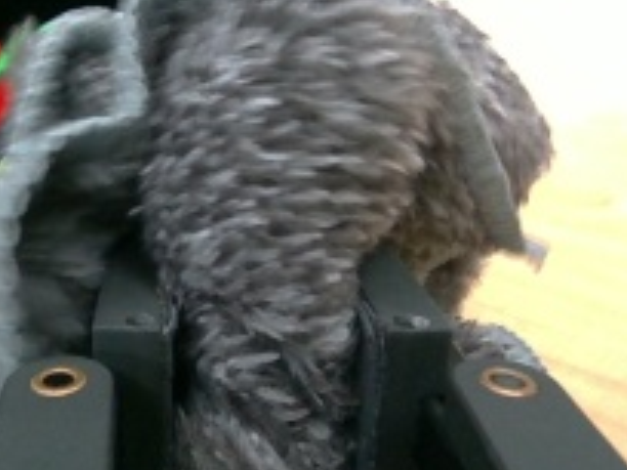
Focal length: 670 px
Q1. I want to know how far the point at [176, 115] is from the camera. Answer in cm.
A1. 8.1 cm

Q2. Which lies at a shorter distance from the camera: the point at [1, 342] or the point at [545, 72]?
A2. the point at [1, 342]

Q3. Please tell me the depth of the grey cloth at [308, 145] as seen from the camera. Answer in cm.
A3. 8.1 cm

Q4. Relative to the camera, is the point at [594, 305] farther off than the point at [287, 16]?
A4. yes

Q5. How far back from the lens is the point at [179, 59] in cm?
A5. 8.3 cm

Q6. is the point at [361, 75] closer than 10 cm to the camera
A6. yes

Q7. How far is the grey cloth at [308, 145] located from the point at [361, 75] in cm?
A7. 1.1 cm

